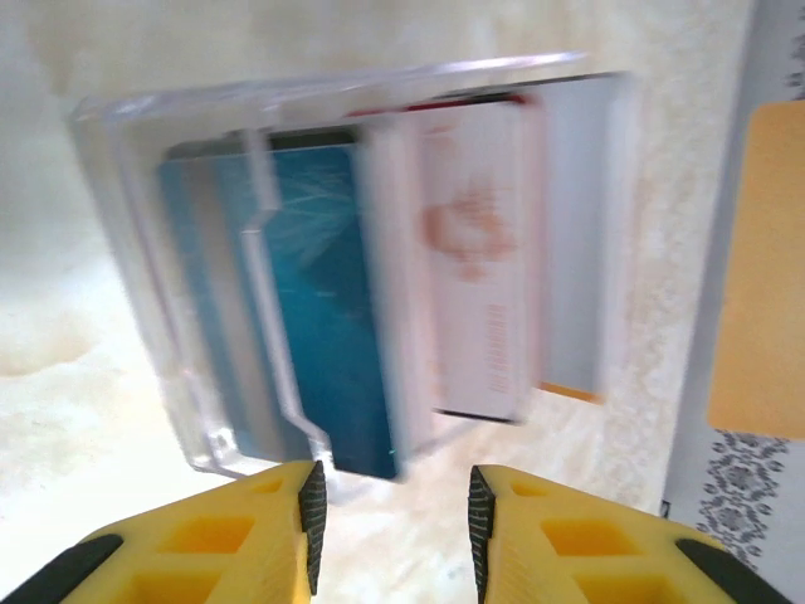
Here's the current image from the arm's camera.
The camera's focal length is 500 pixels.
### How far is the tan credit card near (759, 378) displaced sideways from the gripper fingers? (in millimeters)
The left-right offset of the tan credit card near (759, 378) with respect to the end effector is 95 mm right.

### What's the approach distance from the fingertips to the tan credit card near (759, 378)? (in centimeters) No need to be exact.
In the pointing direction, the distance still to close between the jaws and the tan credit card near (759, 378) is 4 cm.

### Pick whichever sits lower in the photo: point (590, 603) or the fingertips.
In the photo, point (590, 603) appears lower than the fingertips.

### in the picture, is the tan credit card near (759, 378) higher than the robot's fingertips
Yes.

